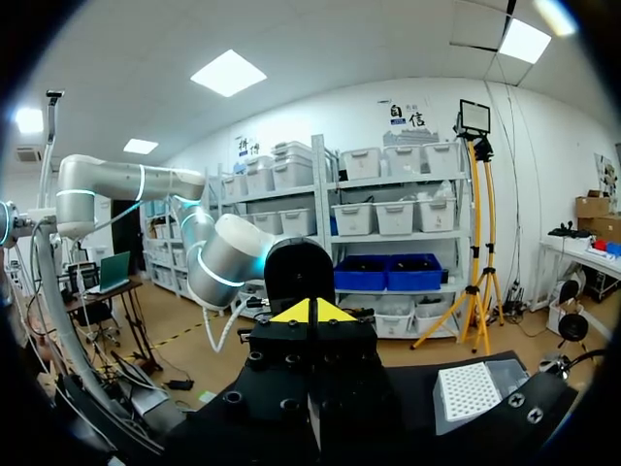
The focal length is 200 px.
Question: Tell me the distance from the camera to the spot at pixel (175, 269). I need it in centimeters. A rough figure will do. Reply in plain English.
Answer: The distance between the lens and the spot at pixel (175, 269) is 274 cm.

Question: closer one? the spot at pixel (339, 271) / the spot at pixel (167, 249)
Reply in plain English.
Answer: Of the spot at pixel (339, 271) and the spot at pixel (167, 249), nearest the camera position is the spot at pixel (339, 271).

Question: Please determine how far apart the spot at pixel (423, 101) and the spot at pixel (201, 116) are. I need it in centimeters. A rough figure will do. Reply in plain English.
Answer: Measured in 3D, the distance from the spot at pixel (423, 101) to the spot at pixel (201, 116) is 283 cm.

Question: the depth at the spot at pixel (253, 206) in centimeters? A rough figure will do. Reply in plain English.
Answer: The depth of the spot at pixel (253, 206) is 245 cm.

